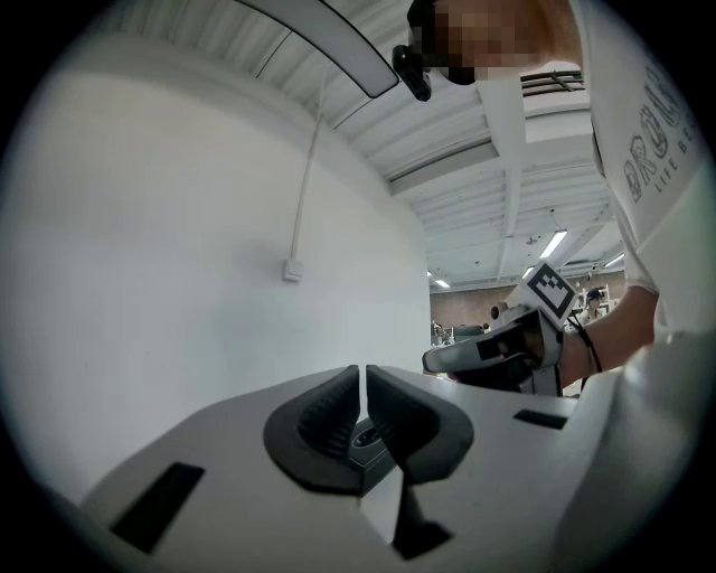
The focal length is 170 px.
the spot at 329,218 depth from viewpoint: 93.9 cm
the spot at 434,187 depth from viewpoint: 172.3 cm
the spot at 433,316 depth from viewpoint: 624.4 cm
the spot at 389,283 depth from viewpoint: 139.8 cm
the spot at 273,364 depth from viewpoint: 59.3 cm
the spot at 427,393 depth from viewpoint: 6.7 cm
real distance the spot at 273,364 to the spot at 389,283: 105.2 cm
